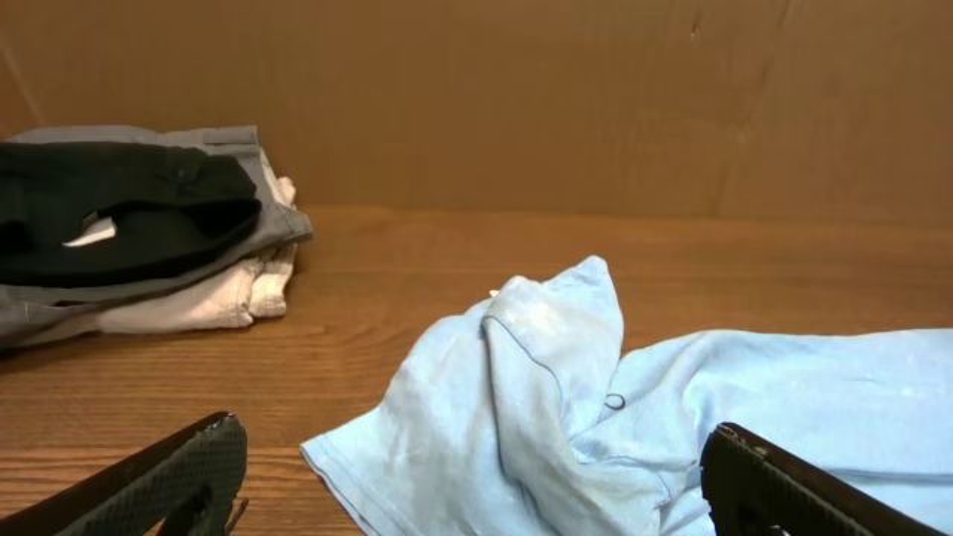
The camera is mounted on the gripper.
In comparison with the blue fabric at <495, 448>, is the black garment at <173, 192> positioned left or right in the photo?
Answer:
Left.
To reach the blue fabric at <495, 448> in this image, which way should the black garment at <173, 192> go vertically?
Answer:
Down.
